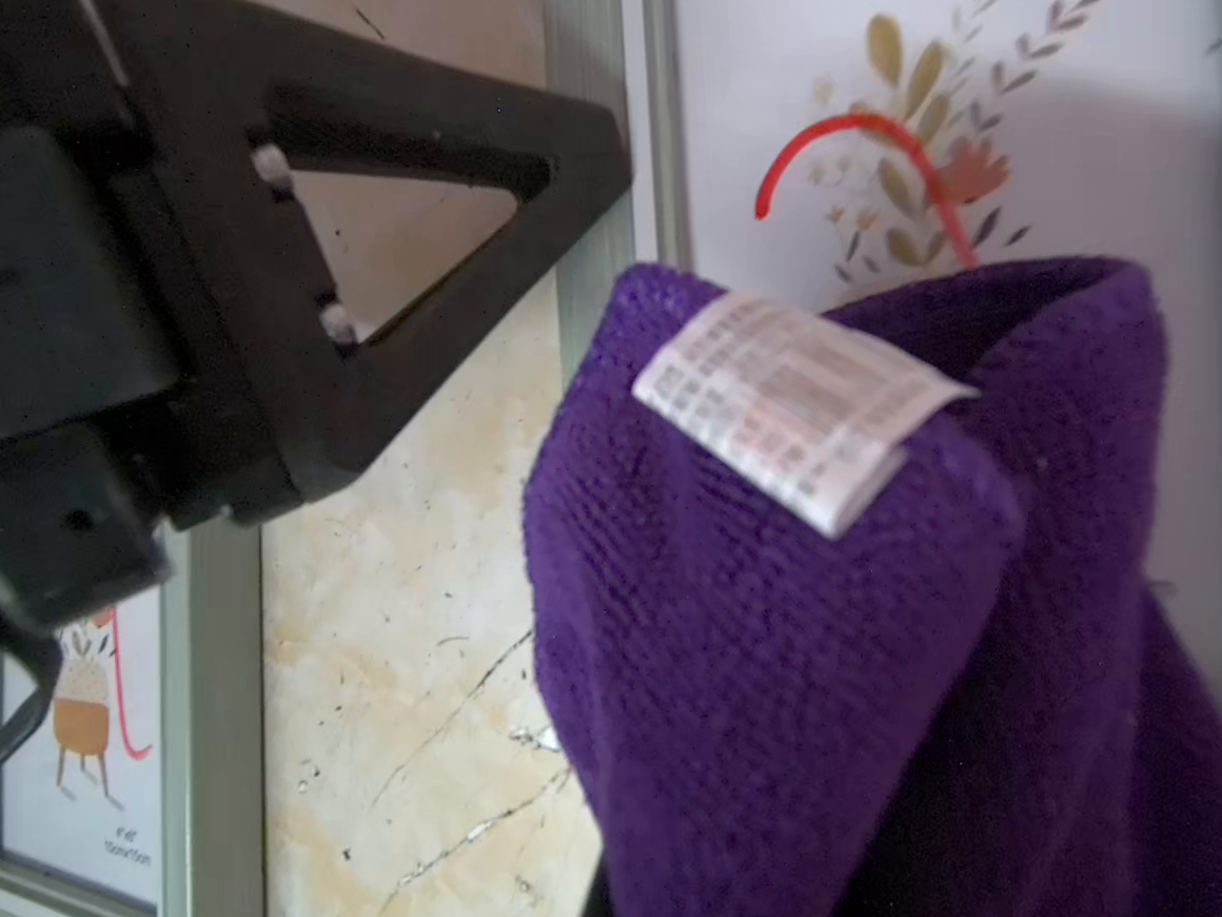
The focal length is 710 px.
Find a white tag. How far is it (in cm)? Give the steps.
Position in the image: (780, 389)
Opposite edges: (695, 315), (901, 464)
Size in the image = sqrt((901 - 695)^2 + (464 - 315)^2) = 254 px
Physical size ≈ 2.7 cm
Distance = focal length * physical size / size in the image = 710 * 2.7 / 254 = 7.5 cm
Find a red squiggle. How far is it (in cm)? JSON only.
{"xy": [864, 121], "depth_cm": 14.3}
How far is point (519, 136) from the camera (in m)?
0.13
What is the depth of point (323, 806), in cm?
20.1
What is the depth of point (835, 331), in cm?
7.7
